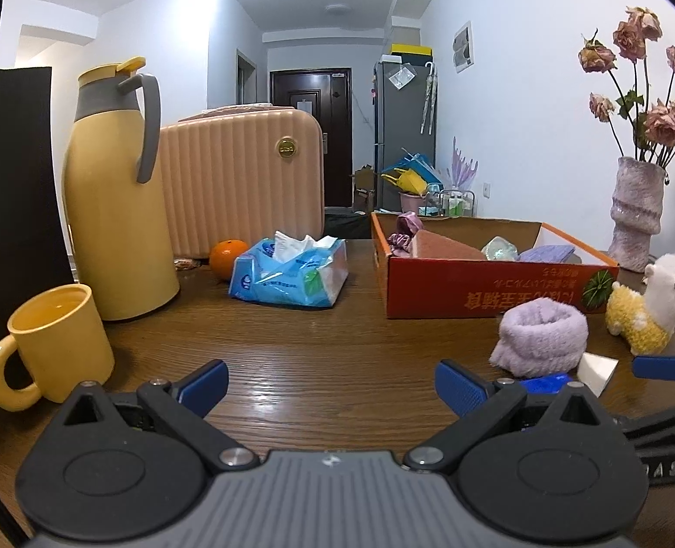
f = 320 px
* **the red cardboard box @ [486, 290] distance from viewpoint:** 13 inches
* **more distant: the fluffy lilac headband @ [539, 337] or the surface at [113, 220]:** the surface at [113, 220]
* **the white wedge sponge @ [599, 373] z-depth:** 8 inches
* **deeper of the surface at [525, 279] and the surface at [366, 399]:** the surface at [525, 279]
* **depth at the surface at [209, 330]:** 13 inches
